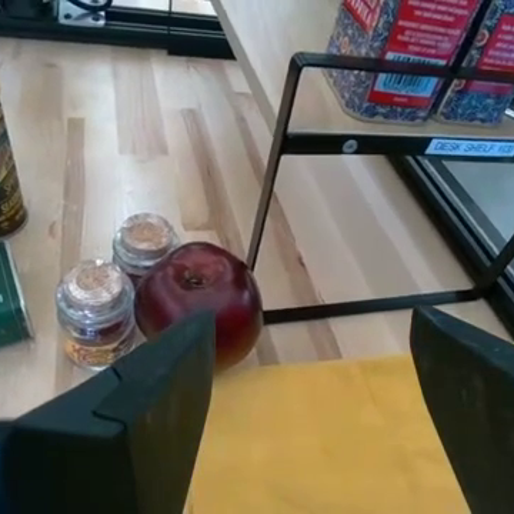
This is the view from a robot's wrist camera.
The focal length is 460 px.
fingertip approach offset of the yellow board near column 330, row 427 (inches): 4.6
fingertip approach offset of the red apple near column 197, row 297 (inches): 4.4
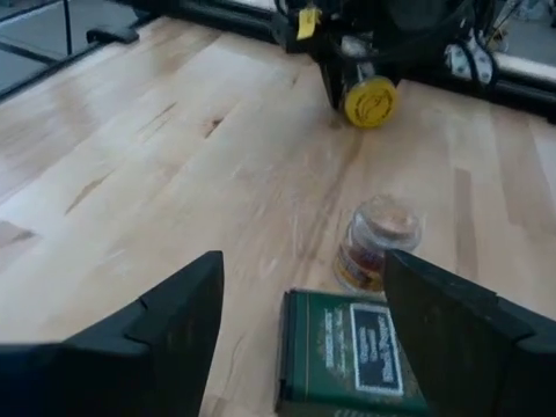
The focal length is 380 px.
fingertip approach offset of the small jar near column 377, row 241 (inches): 3.6
fingertip approach offset of the dark green box near column 355, row 346 (inches): 1.9
